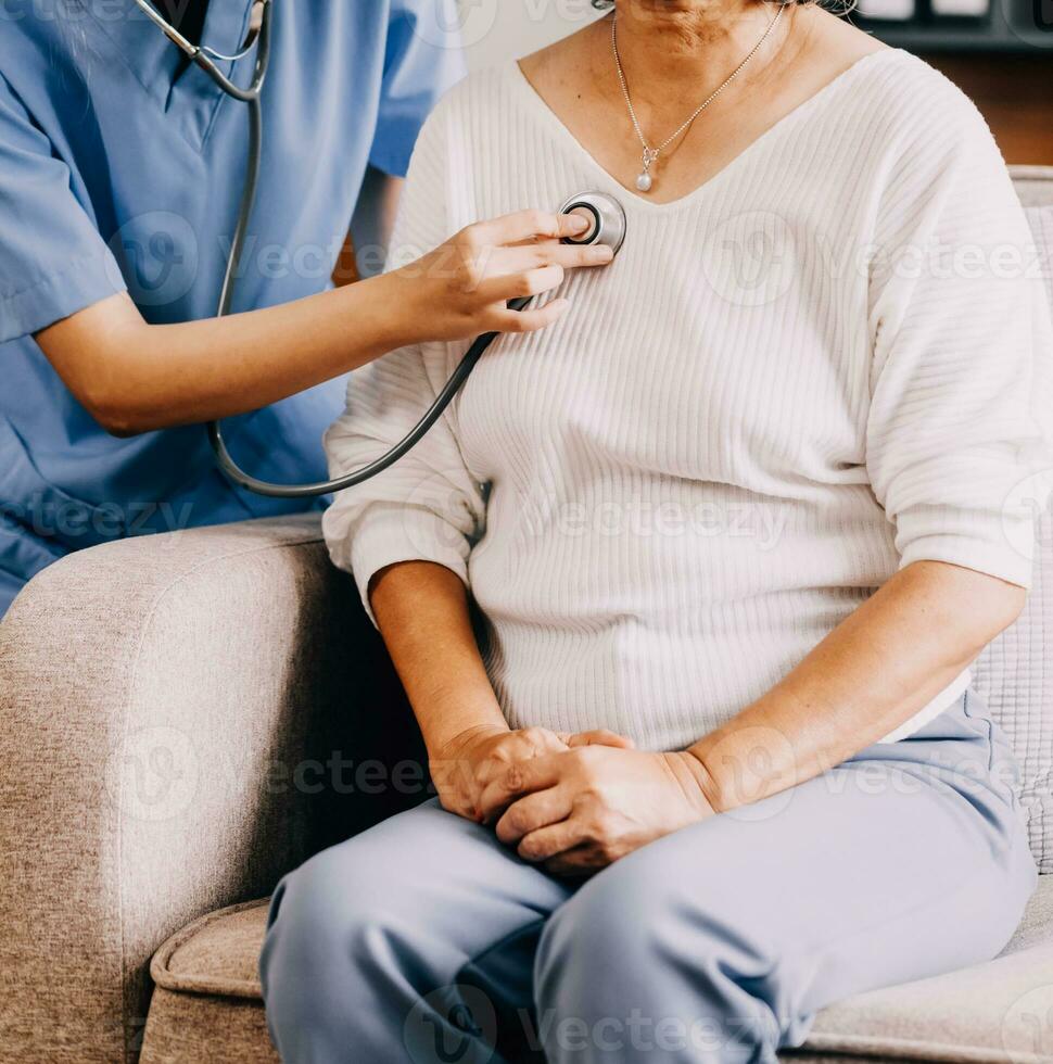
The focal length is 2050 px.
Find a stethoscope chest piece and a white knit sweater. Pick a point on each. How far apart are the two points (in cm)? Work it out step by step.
Stethoscope chest piece: at (598, 219), depth ~ 142.4 cm
White knit sweater: at (715, 404), depth ~ 137.3 cm
Gap across the image ~ 15.2 cm
Depth gap = 142.4 - 137.3 = 5.1 cm
Distance = sqrt(gap across the image**2 + depth gap**2) = sqrt(15.2**2 + 5.1**2) = 16.0 cm
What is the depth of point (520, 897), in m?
1.28
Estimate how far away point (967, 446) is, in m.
1.31
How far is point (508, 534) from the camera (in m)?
1.47
